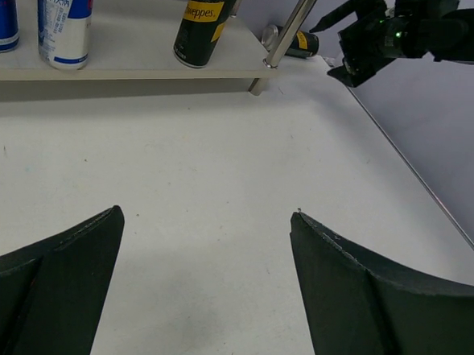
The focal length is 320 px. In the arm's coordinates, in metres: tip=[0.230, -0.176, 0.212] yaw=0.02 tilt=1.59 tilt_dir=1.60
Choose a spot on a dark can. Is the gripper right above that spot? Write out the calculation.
Dark can: at (212, 2)
Where the gripper would land: (126, 329)
Gap right in the image ~ 0.005 m
Gap up in the image ~ 0.335 m
Image right, in the arm's axes = (cos(yaw), sin(yaw)) = (cos(0.02), sin(0.02)) = (1.000, 0.020)
Image up, in the arm's axes = (-sin(yaw), cos(yaw)) = (-0.020, 1.000)
Move = gap right * image right + gap up * image up = 0.005 * (1.000, 0.020) + 0.335 * (-0.020, 1.000) = (-0.002, 0.335) m
Target = tip + move = (0.230, -0.176) + (-0.002, 0.335) = (0.228, 0.159) m
Length of the move = sqrt((-0.002)**2 + 0.335**2) = 0.335 m
Lined up (within 0.02 m)? 0.335 >= 0.02, so no
